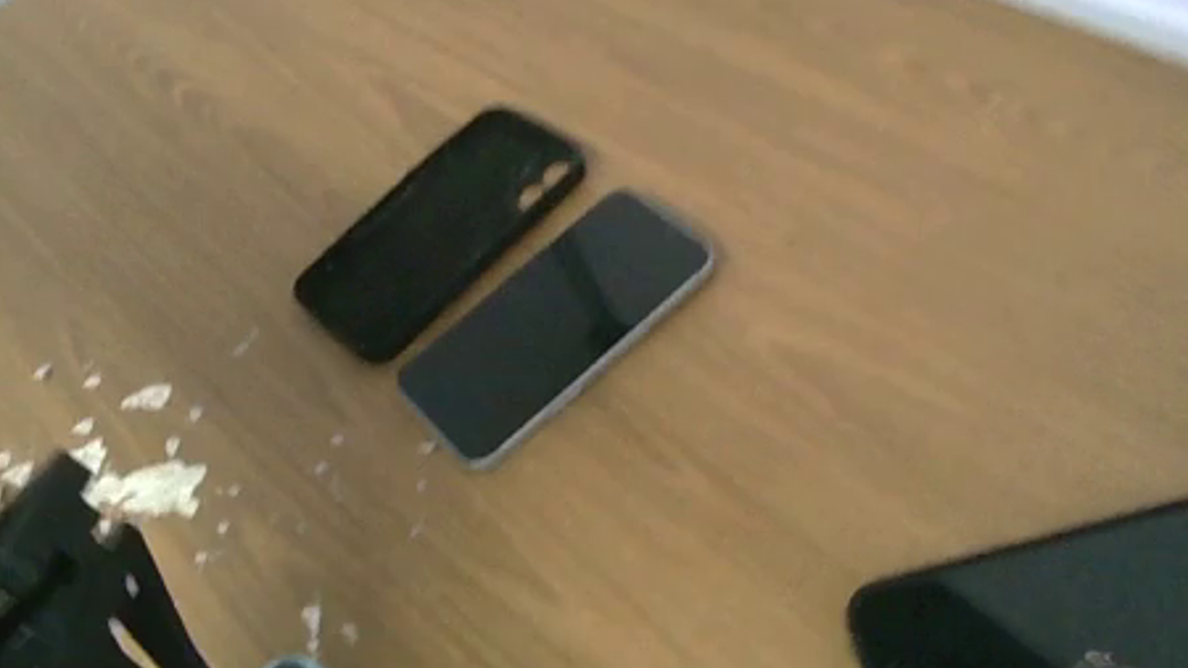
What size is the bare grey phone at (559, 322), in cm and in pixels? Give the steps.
True size ~ 14.6 cm
Edges: (433, 429), (677, 223)
Size in the image = sqrt((677 - 433)**2 + (429 - 223)**2) = 319 px
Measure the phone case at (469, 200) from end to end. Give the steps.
True size ~ 15.3 cm
Edges: (330, 331), (548, 128)
Size in the image = sqrt((548 - 330)**2 + (331 - 128)**2) = 298 px
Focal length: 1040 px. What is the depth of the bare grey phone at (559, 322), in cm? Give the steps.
Distance from the camera = focal length * true size / size in the image = 1040 * 14.6 / 319 = 47.6 cm
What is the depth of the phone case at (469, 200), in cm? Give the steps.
Distance from the camera = focal length * true size / size in the image = 1040 * 15.3 / 298 = 53.4 cm
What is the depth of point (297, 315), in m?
0.517
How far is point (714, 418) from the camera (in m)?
0.429
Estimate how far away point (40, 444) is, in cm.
51.5
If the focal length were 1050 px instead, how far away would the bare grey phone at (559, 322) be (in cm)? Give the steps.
Distance from the camera = focal length * true size / size in the image = 1050 * 14.6 / 319 = 48.1 cm
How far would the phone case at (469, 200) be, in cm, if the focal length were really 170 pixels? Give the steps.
Distance from the camera = focal length * true size / size in the image = 170 * 15.3 / 298 = 8.7 cm
